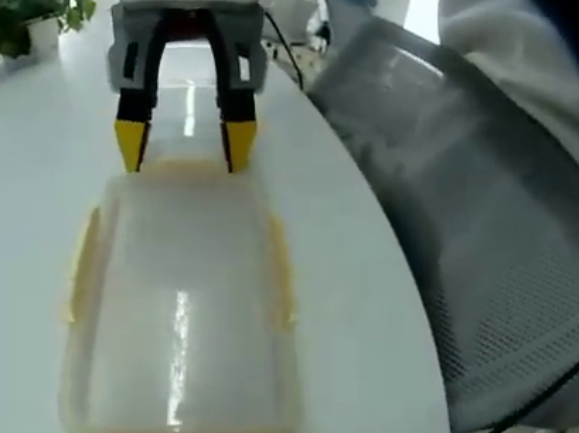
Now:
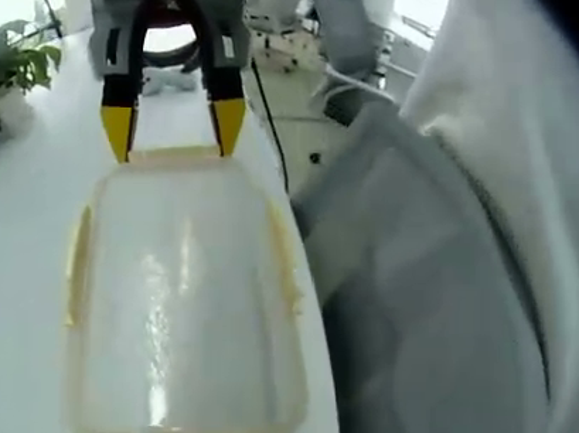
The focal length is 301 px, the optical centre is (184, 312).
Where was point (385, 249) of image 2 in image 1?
[396, 97]
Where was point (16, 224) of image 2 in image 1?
[39, 96]
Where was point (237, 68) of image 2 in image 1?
moved
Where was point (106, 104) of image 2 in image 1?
moved
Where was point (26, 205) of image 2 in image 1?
[51, 87]
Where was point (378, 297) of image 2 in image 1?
[399, 131]
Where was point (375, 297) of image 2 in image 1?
[396, 132]
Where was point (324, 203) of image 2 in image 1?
[337, 85]
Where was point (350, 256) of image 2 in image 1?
[365, 113]
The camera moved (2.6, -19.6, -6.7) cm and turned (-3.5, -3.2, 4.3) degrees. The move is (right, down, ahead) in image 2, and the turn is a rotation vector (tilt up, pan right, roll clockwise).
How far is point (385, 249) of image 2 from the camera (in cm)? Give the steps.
In image 1: (396, 97)
Lens distortion: too large to triangulate
Estimated depth ≈ 23.5 cm
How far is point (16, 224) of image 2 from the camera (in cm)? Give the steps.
In image 1: (39, 96)
Lens distortion: too large to triangulate
Estimated depth ≈ 38.6 cm
